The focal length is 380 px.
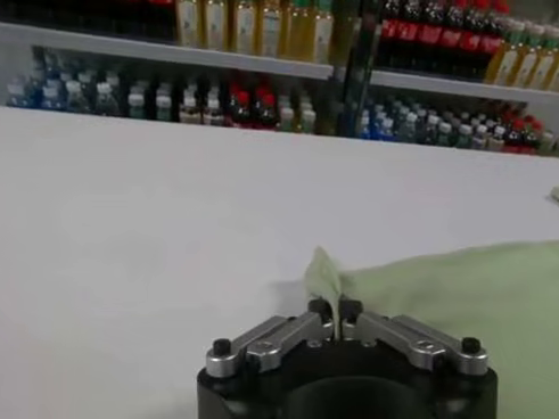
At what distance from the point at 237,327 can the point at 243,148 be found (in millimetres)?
221

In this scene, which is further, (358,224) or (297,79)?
(297,79)

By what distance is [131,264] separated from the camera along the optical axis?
0.822 feet

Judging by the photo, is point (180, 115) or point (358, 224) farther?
point (180, 115)

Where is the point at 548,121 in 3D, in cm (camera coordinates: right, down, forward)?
(109.7, -36.1, 144.2)

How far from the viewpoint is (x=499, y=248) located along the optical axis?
296mm

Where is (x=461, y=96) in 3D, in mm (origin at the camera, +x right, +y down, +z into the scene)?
(711, -442, 1413)

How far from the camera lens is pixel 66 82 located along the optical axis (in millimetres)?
1100

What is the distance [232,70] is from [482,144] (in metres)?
0.883

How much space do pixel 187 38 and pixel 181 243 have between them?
90.3 cm

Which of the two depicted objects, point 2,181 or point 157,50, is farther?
point 157,50

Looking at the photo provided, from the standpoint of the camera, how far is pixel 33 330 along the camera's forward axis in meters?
0.206

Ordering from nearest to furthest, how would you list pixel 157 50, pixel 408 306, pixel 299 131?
pixel 408 306 < pixel 157 50 < pixel 299 131

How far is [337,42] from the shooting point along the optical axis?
3.428 ft

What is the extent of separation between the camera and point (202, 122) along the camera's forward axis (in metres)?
1.131

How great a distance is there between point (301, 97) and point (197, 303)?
3.711 feet

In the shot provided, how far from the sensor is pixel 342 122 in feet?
3.611

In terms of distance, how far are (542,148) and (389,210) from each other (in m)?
1.310

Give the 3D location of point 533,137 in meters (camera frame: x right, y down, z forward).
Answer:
(0.913, -0.260, 1.274)

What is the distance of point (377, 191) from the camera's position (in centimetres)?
35.8

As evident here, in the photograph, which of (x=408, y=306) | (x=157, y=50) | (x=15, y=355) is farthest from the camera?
(x=157, y=50)

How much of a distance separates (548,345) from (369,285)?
0.416 feet

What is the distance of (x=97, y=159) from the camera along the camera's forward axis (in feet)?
1.128
